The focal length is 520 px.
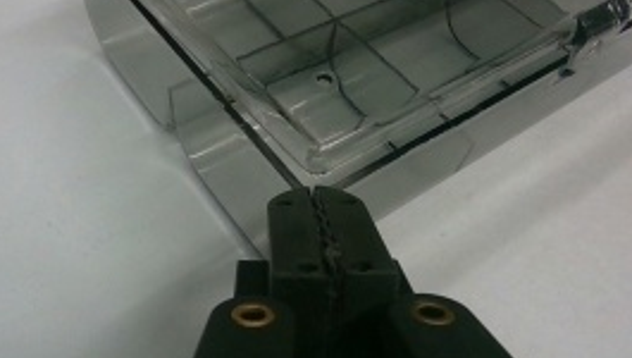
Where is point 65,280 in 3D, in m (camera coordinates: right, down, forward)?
(-0.067, 0.027, 0.130)

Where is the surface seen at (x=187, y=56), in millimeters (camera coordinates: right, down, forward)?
(-32, -30, 126)

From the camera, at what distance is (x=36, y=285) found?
0.421 ft

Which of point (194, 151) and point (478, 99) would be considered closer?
point (478, 99)

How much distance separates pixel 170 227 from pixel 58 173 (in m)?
0.040

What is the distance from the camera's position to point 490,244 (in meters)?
0.160

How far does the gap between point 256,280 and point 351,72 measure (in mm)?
124

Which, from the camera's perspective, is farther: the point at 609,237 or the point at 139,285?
the point at 609,237

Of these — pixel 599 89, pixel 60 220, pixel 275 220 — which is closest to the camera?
pixel 275 220

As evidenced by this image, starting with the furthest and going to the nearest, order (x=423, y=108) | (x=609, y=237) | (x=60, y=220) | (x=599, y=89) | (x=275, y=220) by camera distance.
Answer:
(x=599, y=89)
(x=609, y=237)
(x=60, y=220)
(x=423, y=108)
(x=275, y=220)

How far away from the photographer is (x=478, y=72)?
0.425ft

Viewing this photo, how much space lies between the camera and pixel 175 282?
136 millimetres

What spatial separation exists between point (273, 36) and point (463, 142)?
88mm

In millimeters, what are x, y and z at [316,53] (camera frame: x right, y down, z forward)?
(-1, -45, 191)

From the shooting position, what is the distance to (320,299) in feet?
0.257

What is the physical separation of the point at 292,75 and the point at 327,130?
2.7cm

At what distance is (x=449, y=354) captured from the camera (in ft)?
0.216

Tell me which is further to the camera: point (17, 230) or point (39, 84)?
point (39, 84)

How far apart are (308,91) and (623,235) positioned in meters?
0.111

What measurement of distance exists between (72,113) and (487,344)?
0.484ft

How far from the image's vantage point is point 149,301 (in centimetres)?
13.1

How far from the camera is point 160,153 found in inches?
6.34

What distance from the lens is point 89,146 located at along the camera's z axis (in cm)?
15.8
